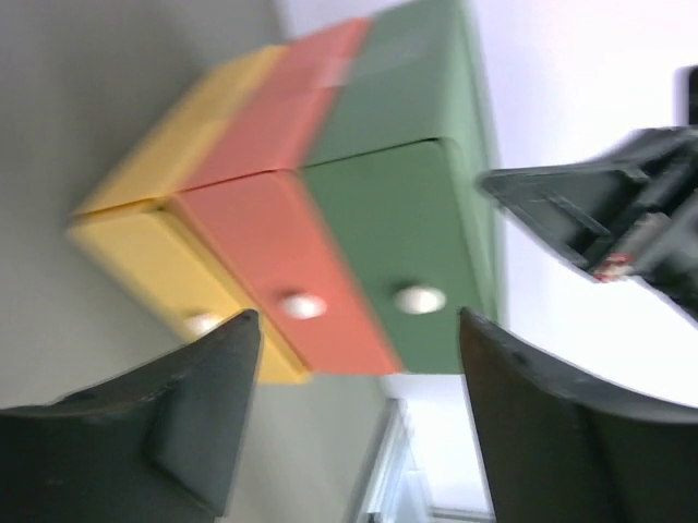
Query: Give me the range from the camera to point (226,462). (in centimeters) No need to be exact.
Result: 11 cm
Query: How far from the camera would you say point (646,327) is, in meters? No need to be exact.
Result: 0.59 m
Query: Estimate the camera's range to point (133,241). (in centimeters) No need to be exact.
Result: 24 cm
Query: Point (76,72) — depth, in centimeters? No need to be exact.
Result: 26 cm
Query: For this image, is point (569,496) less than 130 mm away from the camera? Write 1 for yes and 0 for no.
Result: 1
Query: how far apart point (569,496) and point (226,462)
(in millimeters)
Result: 81 mm
